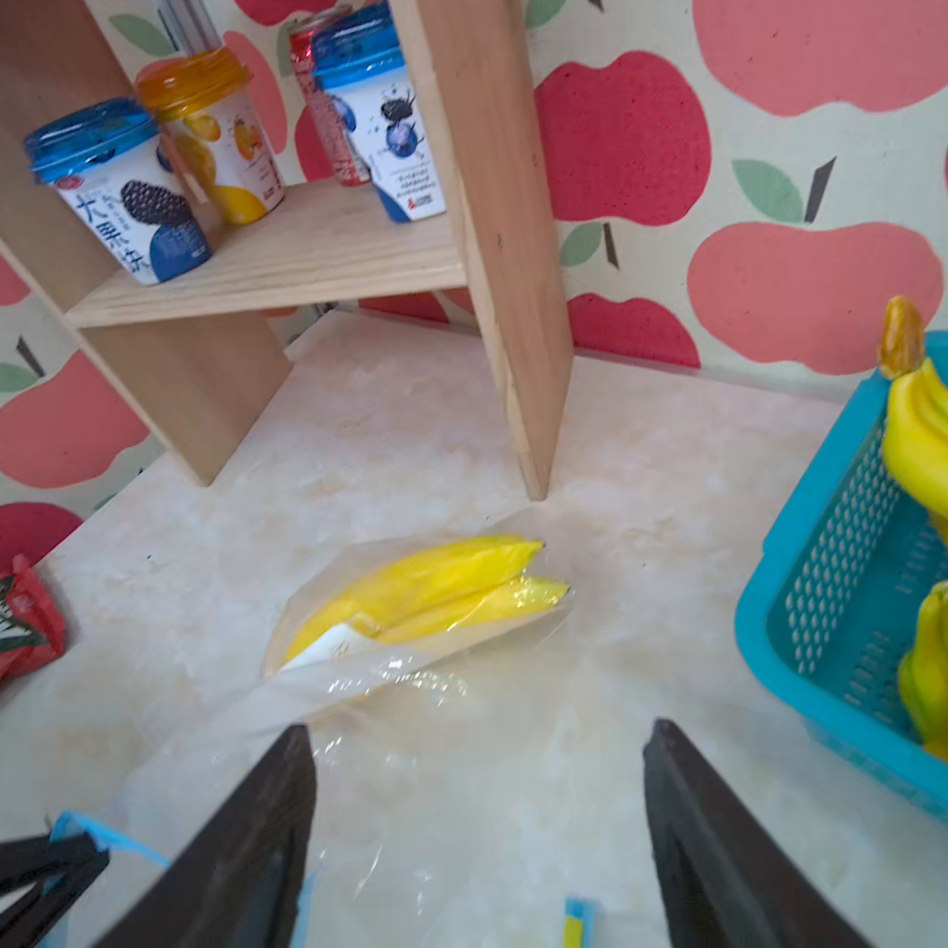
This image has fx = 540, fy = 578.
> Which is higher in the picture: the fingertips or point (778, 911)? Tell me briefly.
In the picture, the fingertips appear higher than point (778, 911).
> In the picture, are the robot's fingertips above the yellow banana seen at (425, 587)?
No.
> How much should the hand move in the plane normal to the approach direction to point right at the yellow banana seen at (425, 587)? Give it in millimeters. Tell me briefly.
You'd move 34mm left and 152mm down.
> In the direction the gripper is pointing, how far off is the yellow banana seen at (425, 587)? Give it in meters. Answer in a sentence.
Only counting the approach direction, the yellow banana seen at (425, 587) is forward of the fingertip plane by 0.222m.
